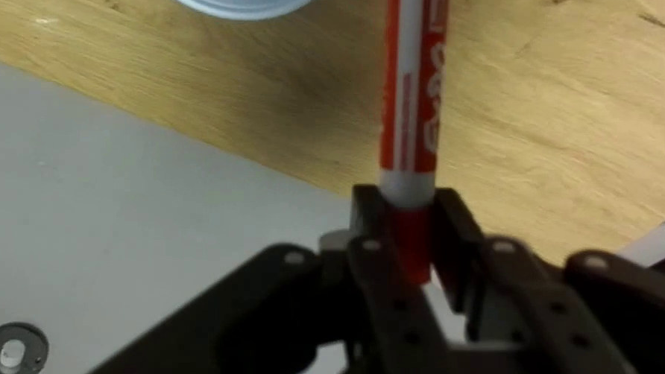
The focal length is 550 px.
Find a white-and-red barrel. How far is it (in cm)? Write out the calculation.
Pixel: (414, 68)
Opposite edges: (383, 89), (441, 93)
Size in the image = √((441 − 383)² + (93 − 89)²) = 58 px
Physical size ≈ 1.5 cm
Depth = focal length × physical size / size in the image = 550 × 1.5 / 58 = 14.2 cm
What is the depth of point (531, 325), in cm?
9.4
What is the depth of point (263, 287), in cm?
10.9
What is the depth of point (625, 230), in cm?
50.7
